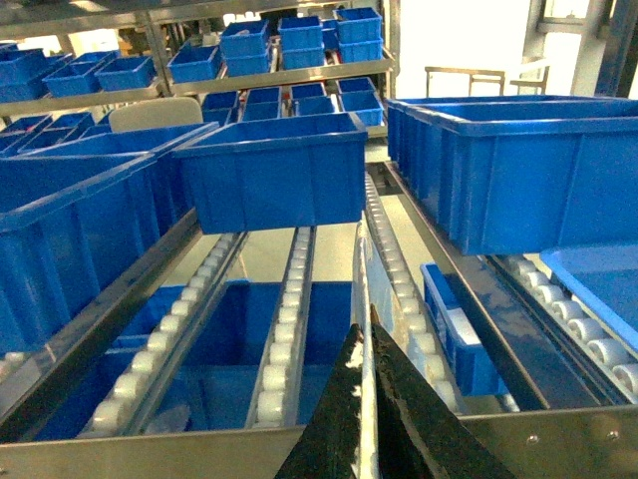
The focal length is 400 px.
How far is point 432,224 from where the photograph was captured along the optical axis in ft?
2.114

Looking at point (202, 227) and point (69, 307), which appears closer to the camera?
point (69, 307)

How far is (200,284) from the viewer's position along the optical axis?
600 mm

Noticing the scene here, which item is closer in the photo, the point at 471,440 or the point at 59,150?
the point at 471,440

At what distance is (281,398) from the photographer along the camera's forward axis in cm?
36.1

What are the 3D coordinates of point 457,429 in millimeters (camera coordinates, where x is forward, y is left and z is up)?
(66, -21, -29)

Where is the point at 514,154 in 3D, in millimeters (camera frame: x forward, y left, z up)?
(466, -214, 112)

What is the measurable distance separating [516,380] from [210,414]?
0.559m

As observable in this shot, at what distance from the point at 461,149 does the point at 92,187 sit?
0.462m

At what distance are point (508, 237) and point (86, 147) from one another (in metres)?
0.950

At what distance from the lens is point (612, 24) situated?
86.4cm

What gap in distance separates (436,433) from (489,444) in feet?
0.868

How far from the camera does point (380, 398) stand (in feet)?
0.273

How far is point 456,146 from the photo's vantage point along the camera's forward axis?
1.624 ft

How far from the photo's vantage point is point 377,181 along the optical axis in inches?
43.21

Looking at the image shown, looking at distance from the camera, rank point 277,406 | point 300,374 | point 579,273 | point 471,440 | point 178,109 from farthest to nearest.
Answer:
point 178,109, point 579,273, point 300,374, point 277,406, point 471,440

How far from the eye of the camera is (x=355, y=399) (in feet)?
0.236
